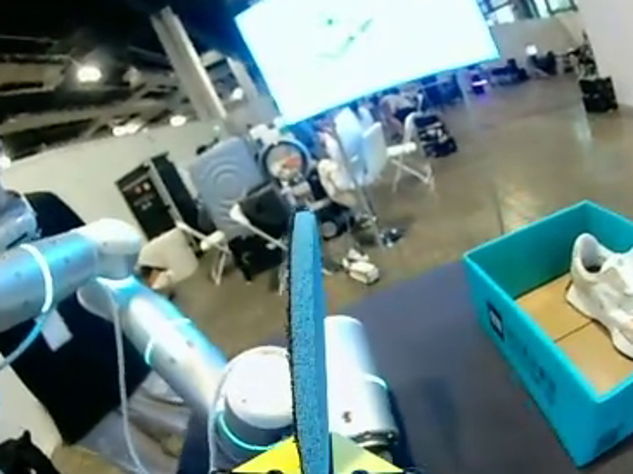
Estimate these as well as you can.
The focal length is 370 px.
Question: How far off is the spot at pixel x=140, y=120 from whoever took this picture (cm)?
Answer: 591.6 centimeters

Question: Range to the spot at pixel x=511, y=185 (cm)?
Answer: 297.6 centimeters

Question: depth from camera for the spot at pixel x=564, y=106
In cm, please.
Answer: 439.7 centimeters

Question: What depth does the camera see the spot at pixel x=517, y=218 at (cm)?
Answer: 243.8 centimeters

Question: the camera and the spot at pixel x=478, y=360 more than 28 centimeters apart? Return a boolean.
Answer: true

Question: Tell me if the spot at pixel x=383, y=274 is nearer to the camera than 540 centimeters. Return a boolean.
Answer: true

